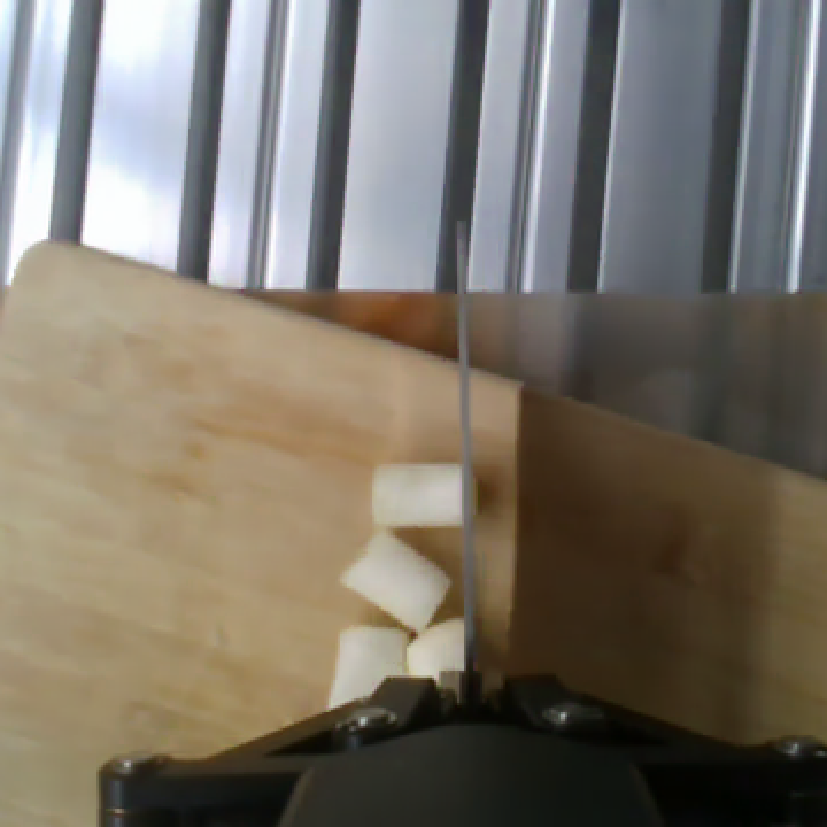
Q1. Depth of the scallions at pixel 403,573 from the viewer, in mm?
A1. 281 millimetres

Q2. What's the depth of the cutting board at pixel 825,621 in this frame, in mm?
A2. 289 millimetres

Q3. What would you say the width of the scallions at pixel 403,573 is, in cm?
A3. 1.8 centimetres

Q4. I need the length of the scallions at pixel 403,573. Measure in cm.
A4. 2.6 centimetres

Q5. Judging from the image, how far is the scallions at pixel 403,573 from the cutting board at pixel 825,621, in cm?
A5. 11.8 centimetres

